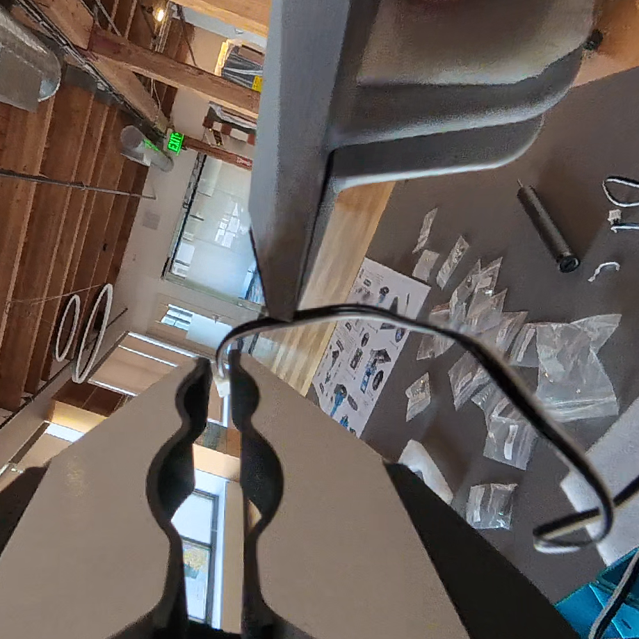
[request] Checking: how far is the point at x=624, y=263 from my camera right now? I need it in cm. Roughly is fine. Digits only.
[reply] 47
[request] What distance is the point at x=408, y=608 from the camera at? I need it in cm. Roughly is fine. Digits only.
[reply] 7
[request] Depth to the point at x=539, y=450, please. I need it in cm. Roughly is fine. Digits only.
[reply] 47
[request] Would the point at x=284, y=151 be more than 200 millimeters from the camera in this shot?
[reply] no
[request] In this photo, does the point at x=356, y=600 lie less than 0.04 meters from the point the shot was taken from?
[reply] no
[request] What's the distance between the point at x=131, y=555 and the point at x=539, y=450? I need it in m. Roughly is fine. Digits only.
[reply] 0.45
